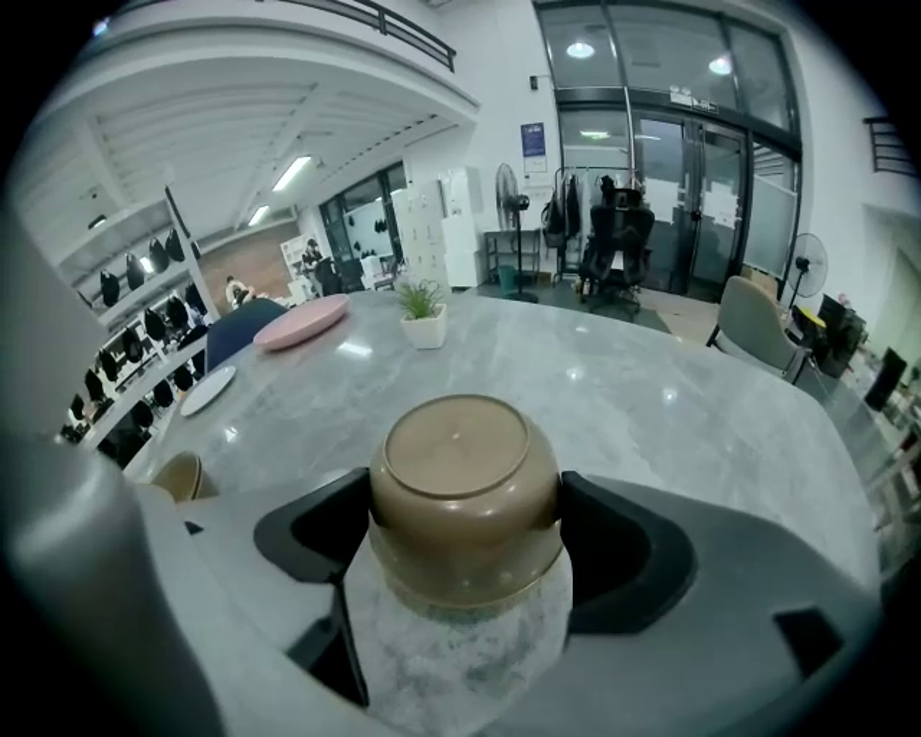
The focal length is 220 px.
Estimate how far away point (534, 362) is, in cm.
23.8
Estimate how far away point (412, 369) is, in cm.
25.9
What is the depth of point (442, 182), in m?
2.469
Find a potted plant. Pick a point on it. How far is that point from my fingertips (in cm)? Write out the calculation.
Where the fingertips would meet: pixel (449, 469), depth ≈ 10.7 cm
Potted plant: pixel (423, 321), depth ≈ 26.0 cm
Ahead = object depth − fingertip depth = 26.0 − 10.7 = 15.3 cm
Right of the fingertips ≈ -4.0 cm
Down from the fingertips ≈ -10.9 cm
Distance = √(ahead² + right² + down²) = √(15.3² + (-4.0)² + (-10.9)²) = 19.2 cm
